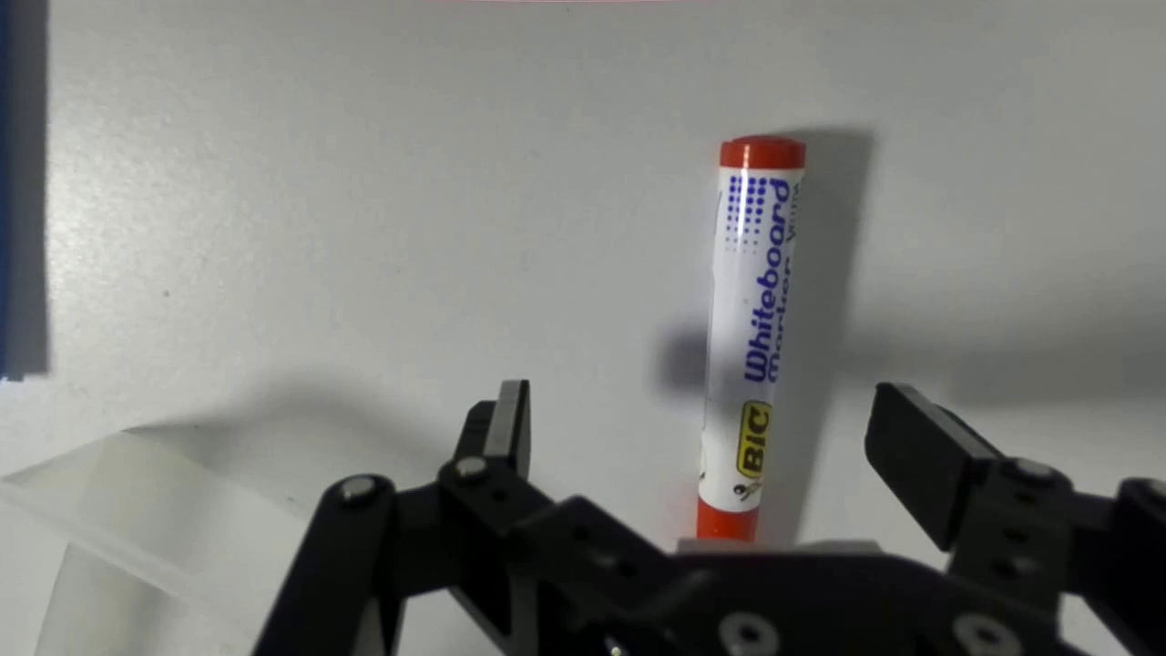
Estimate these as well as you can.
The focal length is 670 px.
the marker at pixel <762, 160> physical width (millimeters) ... 19
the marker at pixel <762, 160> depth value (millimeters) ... 159
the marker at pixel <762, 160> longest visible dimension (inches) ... 4.4
